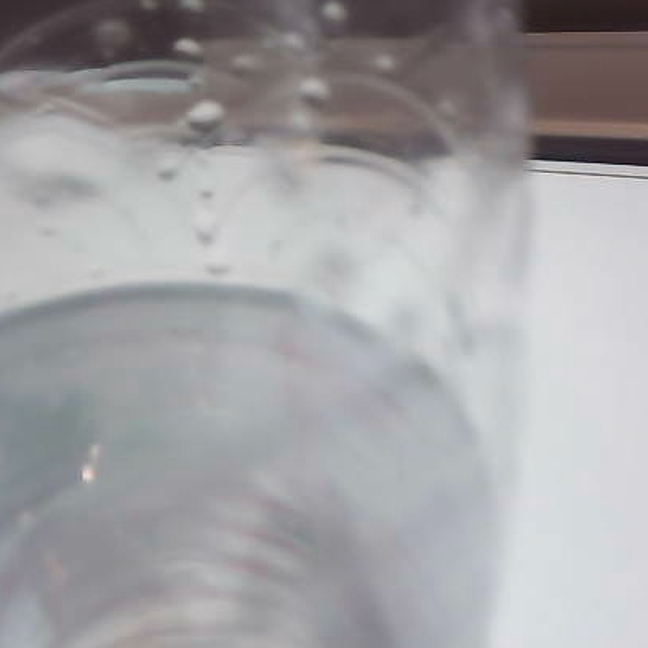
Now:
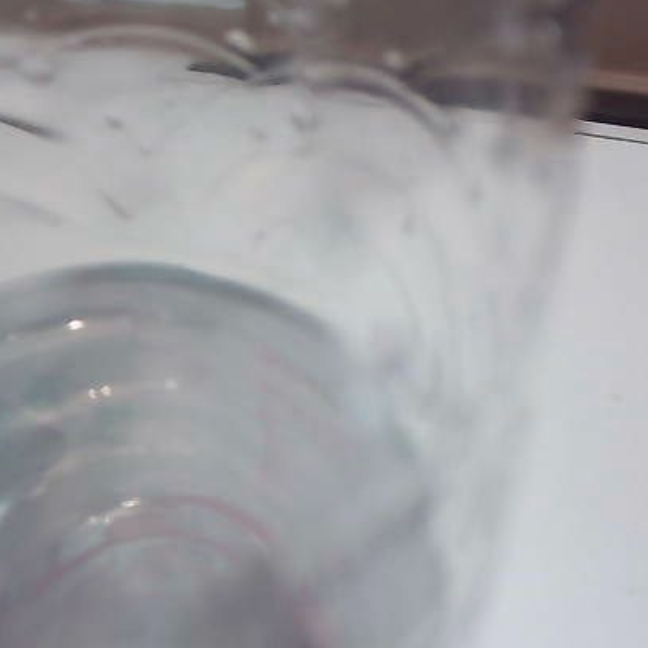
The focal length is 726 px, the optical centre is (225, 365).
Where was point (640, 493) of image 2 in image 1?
[526, 430]
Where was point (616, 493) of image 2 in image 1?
[507, 431]
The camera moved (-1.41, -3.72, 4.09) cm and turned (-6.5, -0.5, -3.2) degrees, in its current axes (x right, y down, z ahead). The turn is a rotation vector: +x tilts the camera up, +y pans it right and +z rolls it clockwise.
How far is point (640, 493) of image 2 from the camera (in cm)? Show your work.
Same point in image 1: (526, 430)
Lens distortion: small
Corrected for the turn = (526, 430) rotated by (6.5, 0.5, 3.2) degrees = (530, 364)
Disparity in y = 364 − 493 = -129 px
Pixels from centre = 364 − 365 = -1 px
Depth = (focal length × move down − pixels from centre × move ahead) ÷ disparity = (726 × (-3.72) − (-1) × 4.09) ÷ (-129) = (-2700.72 − (-4.09)) ÷ (-129) = -2696.63 ÷ (-129) = 20.9 cm
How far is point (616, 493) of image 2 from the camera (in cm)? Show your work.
Same point in image 1: (507, 431)
Lens distortion: small
Corrected for the turn = (507, 431) rotated by (6.5, 0.5, 3.2) degrees = (511, 364)
Disparity in y = 364 − 493 = -129 px
Pixels from centre = 364 − 365 = -1 px
Depth = (focal length × move down − pixels from centre × move ahead) ÷ disparity = (726 × (-3.72) − (-1) × 4.09) ÷ (-129) = (-2700.72 − (-4.09)) ÷ (-129) = -2696.63 ÷ (-129) = 20.9 cm
